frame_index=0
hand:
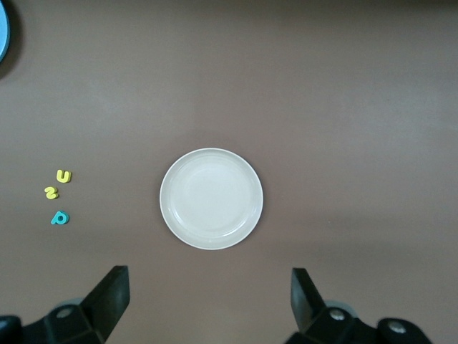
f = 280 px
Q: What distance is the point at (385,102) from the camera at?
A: Approximately 53.7 centimetres.
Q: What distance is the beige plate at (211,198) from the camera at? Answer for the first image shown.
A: It's 55.3 centimetres away.
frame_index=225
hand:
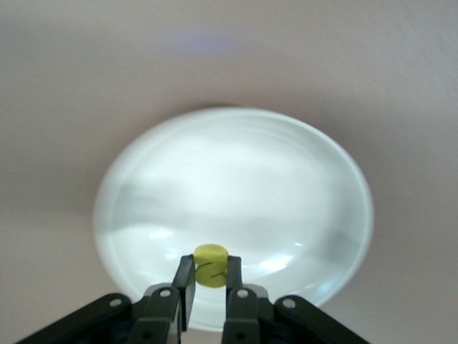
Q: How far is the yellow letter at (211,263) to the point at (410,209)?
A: 17.8 centimetres or so.
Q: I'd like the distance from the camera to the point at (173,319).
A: The camera is 10.3 centimetres from the point at (173,319).
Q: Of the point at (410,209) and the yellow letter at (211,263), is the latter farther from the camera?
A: No
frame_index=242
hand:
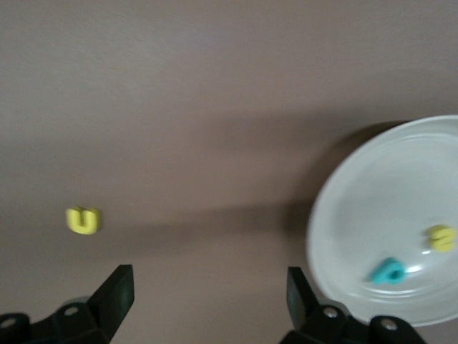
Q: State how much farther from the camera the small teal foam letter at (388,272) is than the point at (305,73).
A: 4.2 centimetres behind.
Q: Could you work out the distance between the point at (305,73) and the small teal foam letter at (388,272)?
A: Around 20.3 centimetres.
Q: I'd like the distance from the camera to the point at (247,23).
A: 21.2 centimetres.
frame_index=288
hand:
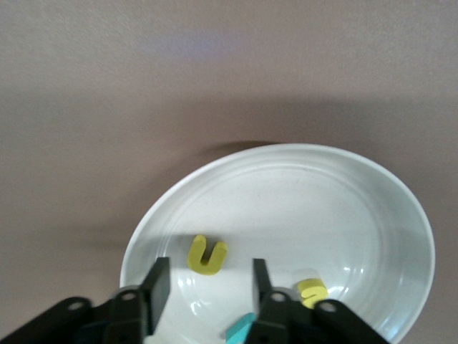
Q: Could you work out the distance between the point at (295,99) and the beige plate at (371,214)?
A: It's about 9.0 centimetres.
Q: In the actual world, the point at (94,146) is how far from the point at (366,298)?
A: About 21.5 centimetres apart.
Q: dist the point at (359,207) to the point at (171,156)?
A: It comes to 12.4 centimetres.
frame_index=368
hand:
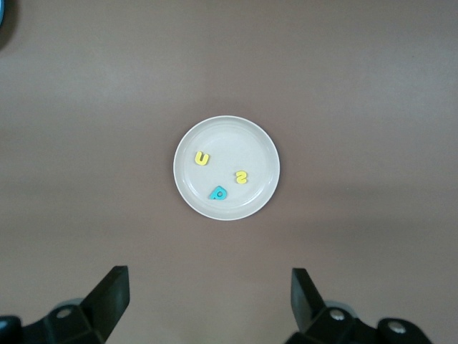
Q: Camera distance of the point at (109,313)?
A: It's 12.6 centimetres away.
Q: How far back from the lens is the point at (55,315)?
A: 10.3 centimetres or so.
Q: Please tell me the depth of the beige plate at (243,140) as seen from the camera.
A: Roughly 52.6 centimetres.
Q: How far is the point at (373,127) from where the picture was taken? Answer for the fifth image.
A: Approximately 52.1 centimetres.
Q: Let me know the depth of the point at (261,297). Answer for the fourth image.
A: About 12.0 centimetres from the camera.
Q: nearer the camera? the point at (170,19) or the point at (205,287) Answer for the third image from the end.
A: I'd say the point at (170,19).
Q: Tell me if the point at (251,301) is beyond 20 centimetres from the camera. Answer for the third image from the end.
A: Yes
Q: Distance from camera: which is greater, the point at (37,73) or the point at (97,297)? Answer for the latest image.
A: The point at (37,73) is further.
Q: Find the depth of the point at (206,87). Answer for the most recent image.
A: The point at (206,87) sits about 51.6 centimetres away.
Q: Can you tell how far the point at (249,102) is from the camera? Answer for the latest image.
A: Maybe 51.9 centimetres.
